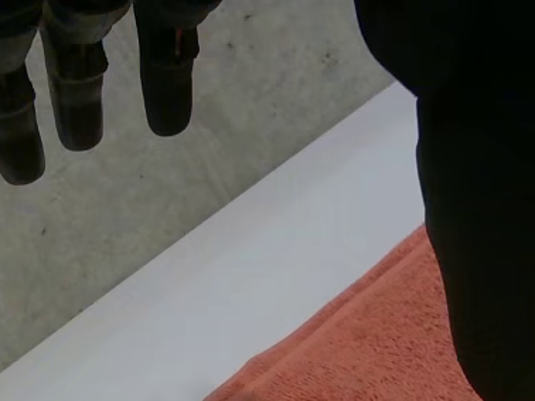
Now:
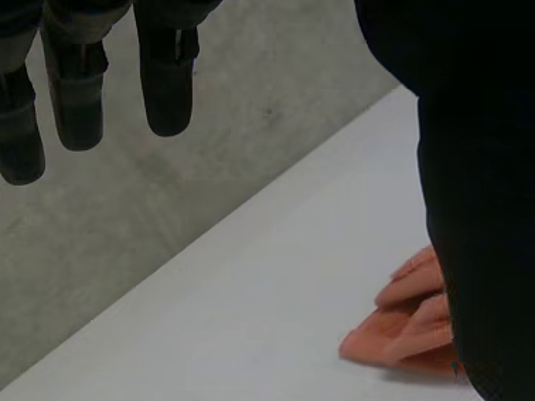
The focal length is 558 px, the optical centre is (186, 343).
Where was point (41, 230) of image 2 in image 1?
[92, 174]
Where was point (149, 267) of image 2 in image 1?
[198, 216]
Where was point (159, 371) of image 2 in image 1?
[219, 310]
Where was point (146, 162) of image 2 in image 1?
[199, 106]
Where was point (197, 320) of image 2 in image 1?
[257, 261]
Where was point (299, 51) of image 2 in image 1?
out of view
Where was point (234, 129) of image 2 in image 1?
[289, 74]
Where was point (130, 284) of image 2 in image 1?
[179, 233]
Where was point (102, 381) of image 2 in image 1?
[157, 322]
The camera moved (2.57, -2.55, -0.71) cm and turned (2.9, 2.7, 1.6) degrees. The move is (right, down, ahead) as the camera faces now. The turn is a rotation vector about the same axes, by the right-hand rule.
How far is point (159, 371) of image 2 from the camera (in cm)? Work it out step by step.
In image 1: (219, 310)
Lens distortion: small
Without the rotation = (219, 310) rotated by (-2.9, -2.7, -1.6) degrees = (192, 338)
Disparity in x = 192 - 159 = 33 px
Pixels from centre = 192 - 186 = 6 px
Depth = (focal length * move right - pixels from centre * move ahead) / disparity = (558 * 2.57 - 6 * (-0.71)) / 33 = (1434.06 - (-4.26)) / 33 = 1438.32 / 33 = 43.6 cm
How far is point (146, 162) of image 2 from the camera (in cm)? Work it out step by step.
In image 1: (199, 106)
Lens distortion: small
Without the rotation = (199, 106) rotated by (-2.9, -2.7, -1.6) degrees = (167, 139)
Disparity in y = 139 - 162 = -23 px
Pixels from centre = 139 - 343 = -204 px
Depth = (focal length * move down - pixels from centre * move ahead) / disparity = (558 * (-2.55) - (-204) * (-0.71)) / (-23) = (-1422.9 - 144.84) / (-23) = -1567.74 / (-23) = 68.2 cm
